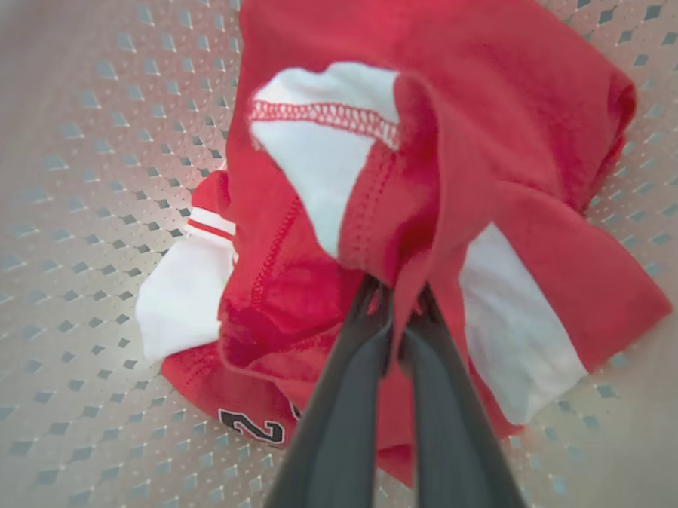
[request] Is the camera more than 5.4 centimeters away from the point at x=130, y=48?
[reply] yes
[request] Which of these two is further from the camera: the point at x=170, y=418, the point at x=133, y=19? Answer in a sentence.
[reply] The point at x=170, y=418, it's more distant.
[request] Checking: how far is the point at x=106, y=283 from my camera right now? Answer in a sentence.
[reply] That's 15.9 centimeters.
[request] If you stretched a string from the point at x=170, y=418 straight to the point at x=625, y=10, how long would it be? Tell me briefly.
[reply] 27.4 centimeters or so.
[request] Work out how far the point at x=625, y=10 is from the camera's viewpoint. Answer in a sentence.
[reply] The point at x=625, y=10 sits about 14.2 centimeters away.
[request] Need depth of the point at x=35, y=242 from the camera. Tell me briefly.
[reply] Close to 12.7 centimeters.
[request] Give me the range from the camera to the point at x=69, y=248. Tell me briefly.
[reply] 13.9 centimeters, roughly.
[request] Distance between the point at x=130, y=48 and the point at x=69, y=248 please
Answer in a sentence.
[reply] My estimate is 7.2 centimeters.
